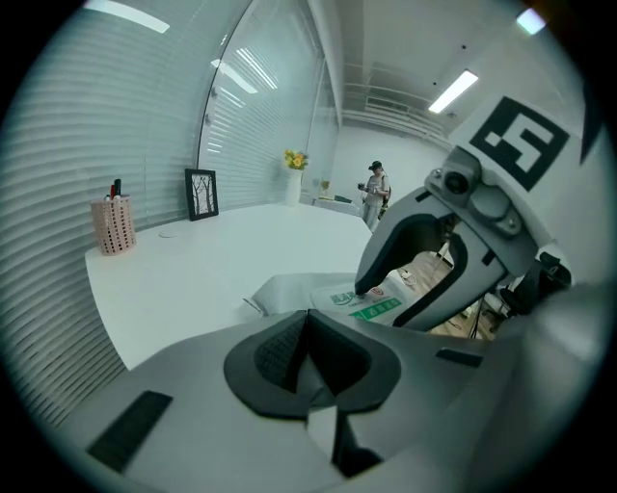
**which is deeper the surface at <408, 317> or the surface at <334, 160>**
the surface at <334, 160>

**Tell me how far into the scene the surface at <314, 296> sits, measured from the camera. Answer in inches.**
about 5.2 in

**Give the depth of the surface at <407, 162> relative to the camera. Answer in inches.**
about 107.3 in

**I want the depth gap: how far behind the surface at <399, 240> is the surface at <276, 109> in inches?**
about 19.0 in

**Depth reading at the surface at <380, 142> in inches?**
about 107.2 in

